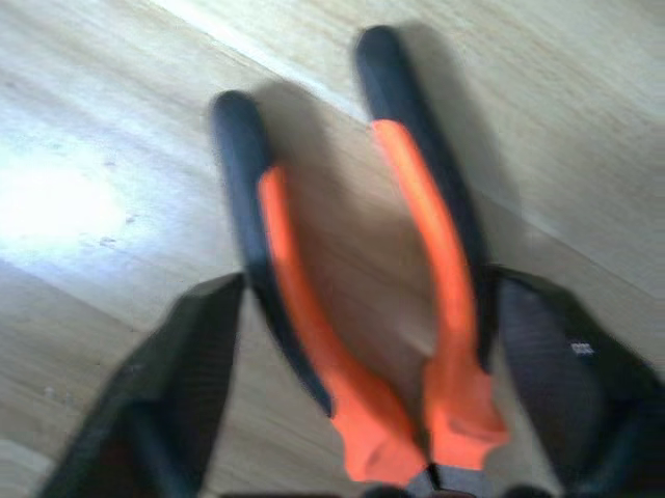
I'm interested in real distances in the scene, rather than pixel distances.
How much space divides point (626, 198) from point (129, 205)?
0.138 m

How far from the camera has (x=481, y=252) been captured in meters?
0.097

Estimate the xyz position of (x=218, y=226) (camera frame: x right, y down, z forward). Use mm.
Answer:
(-30, -6, 114)

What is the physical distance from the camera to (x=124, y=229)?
0.115 m

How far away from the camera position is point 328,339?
9.8cm

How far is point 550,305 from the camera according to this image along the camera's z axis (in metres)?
0.079

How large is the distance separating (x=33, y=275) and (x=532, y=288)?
0.133 m

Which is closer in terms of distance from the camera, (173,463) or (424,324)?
(173,463)

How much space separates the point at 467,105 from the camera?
0.107 meters

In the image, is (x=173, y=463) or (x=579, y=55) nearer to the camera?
(x=173, y=463)

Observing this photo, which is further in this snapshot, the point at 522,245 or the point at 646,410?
the point at 522,245

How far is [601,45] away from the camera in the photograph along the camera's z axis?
0.103m

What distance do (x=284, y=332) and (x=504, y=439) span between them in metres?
0.061

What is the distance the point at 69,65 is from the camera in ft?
0.344

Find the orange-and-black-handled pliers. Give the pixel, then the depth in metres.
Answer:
(308,319), 0.096 metres

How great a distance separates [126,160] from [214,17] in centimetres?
4.4

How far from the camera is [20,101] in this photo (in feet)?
0.350

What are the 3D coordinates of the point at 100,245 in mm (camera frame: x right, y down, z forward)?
(-65, -1, 116)
